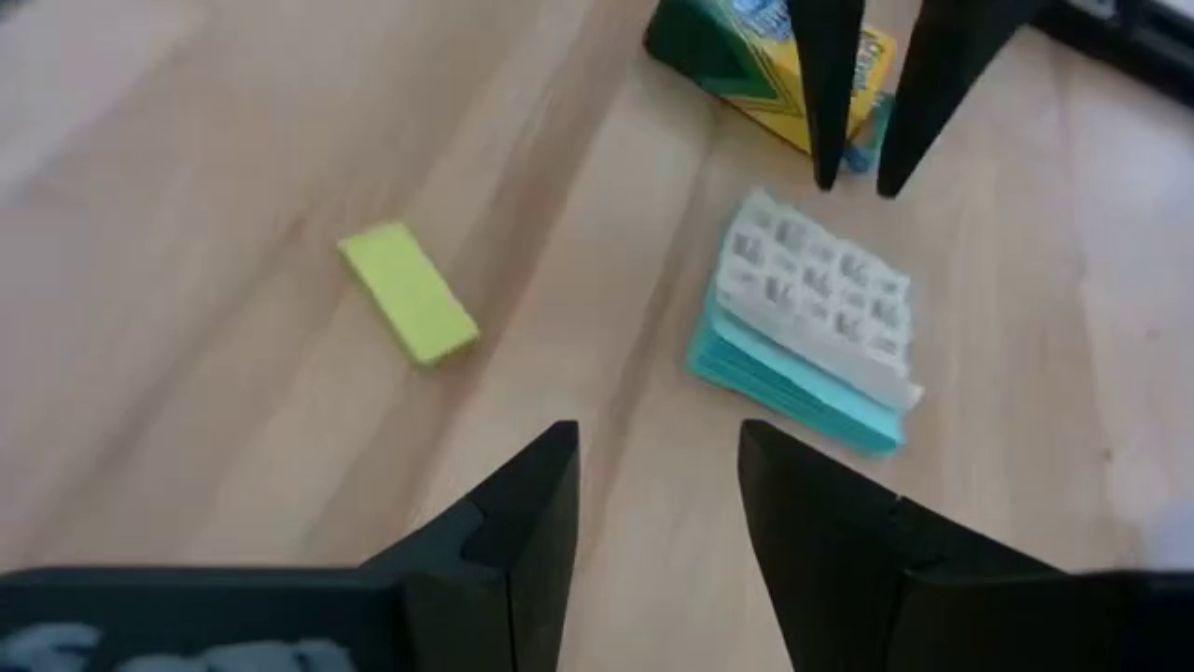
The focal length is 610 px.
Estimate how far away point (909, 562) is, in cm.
5.9
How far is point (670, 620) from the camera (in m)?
0.164
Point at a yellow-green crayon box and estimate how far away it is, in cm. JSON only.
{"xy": [775, 68], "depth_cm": 24.6}
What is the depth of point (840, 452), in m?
0.203
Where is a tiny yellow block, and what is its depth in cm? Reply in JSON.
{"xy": [409, 295], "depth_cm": 17.7}
